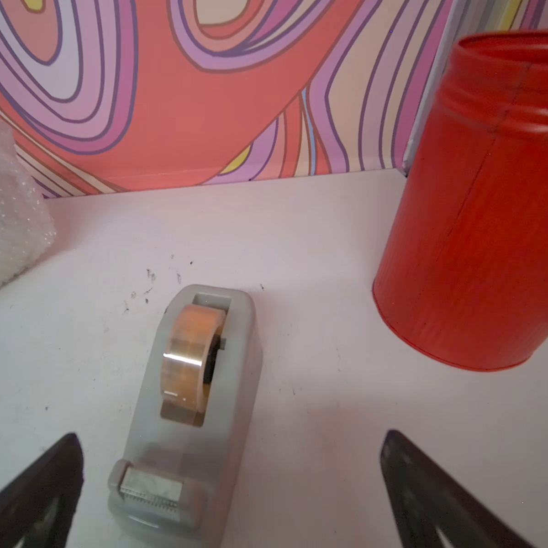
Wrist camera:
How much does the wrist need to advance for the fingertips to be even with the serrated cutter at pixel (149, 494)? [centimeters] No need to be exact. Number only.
1
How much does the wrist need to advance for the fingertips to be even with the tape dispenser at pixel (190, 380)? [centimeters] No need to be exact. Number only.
5
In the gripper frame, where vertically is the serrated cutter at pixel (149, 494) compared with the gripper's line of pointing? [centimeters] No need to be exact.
down: 4
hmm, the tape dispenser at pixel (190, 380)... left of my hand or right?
left
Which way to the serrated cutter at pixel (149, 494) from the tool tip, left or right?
left
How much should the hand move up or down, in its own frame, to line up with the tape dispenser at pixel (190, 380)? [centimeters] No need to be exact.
down: 2
